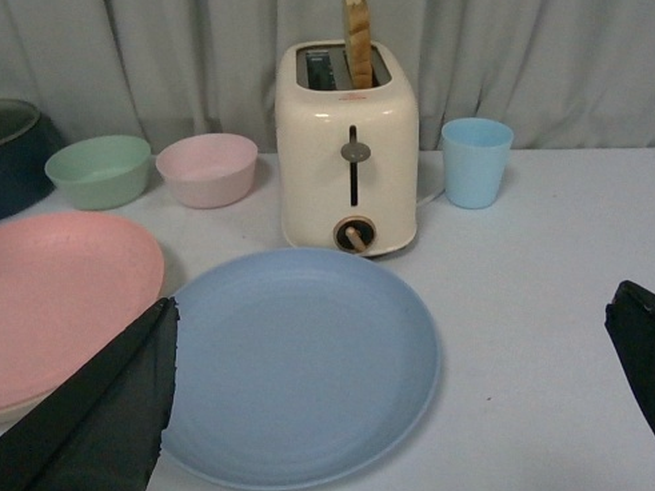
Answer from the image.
shift to point the gripper at the blue plate at (308, 352) (mm; positive means left and down) ... 25, 258
fingers to the cream toaster forward along the gripper's pointing direction (mm) ... 328
fingertip advance needed to reach the blue plate at (308, 352) (mm) ... 221
